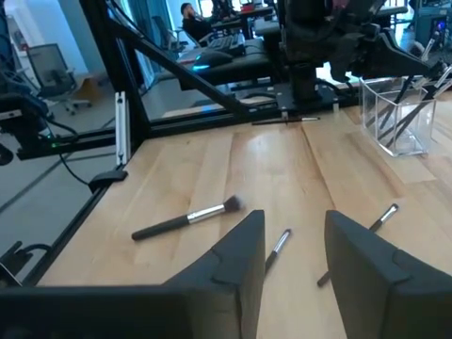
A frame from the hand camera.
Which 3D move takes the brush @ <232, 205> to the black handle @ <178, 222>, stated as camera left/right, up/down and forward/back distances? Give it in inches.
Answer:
left 2.5, down 0.7 and back 0.6
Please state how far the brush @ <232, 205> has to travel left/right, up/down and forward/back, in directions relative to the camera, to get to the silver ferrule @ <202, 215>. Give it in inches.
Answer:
left 1.4, down 0.4 and back 0.2
